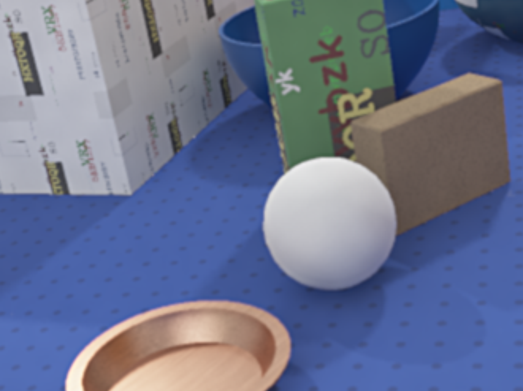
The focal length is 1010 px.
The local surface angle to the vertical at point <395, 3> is 11 degrees.
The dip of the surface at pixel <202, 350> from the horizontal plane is 0 degrees.
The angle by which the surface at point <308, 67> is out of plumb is 0 degrees.
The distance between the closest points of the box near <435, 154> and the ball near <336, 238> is 0.012 metres.
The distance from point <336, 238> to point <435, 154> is 0.069 metres.
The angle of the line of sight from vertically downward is 66 degrees.
